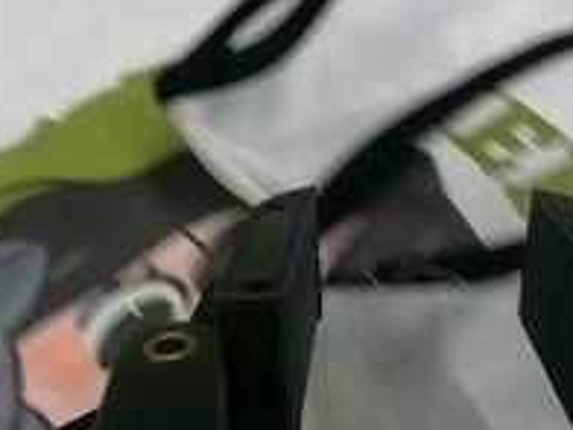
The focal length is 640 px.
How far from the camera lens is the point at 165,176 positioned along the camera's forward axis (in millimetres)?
160

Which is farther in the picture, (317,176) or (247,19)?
(247,19)

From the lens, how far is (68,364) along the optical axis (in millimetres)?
137

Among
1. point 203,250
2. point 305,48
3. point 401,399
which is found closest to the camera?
point 401,399

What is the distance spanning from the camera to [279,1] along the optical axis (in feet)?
0.605

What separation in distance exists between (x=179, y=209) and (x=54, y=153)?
0.121ft

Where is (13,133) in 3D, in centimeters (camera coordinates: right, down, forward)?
(-6.9, -2.1, 17.0)

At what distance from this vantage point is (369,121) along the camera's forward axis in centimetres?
16.4

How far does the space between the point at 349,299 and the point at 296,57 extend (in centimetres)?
7.2

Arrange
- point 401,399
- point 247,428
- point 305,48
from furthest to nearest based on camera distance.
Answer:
point 305,48, point 401,399, point 247,428

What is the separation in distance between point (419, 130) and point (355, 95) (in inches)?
0.79

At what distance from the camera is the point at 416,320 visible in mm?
137

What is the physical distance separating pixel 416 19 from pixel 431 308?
0.090 metres

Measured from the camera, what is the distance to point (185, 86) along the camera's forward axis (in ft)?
0.549

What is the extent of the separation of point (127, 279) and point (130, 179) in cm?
2.7

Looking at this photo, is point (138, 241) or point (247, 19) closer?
point (138, 241)

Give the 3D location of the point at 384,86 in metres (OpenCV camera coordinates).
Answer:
(0.027, -0.035, 0.170)

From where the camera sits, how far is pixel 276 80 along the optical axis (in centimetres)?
17.0

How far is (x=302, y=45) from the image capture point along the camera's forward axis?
17.6cm

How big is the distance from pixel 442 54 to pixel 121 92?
8.9 centimetres

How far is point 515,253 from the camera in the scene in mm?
142

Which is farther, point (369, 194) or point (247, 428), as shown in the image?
point (369, 194)

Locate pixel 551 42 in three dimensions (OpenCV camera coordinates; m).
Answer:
(0.076, -0.050, 0.173)
